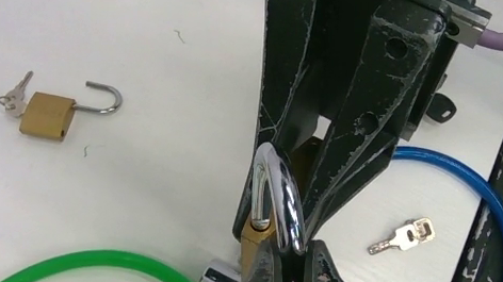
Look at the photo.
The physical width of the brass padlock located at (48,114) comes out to 1.4 in.
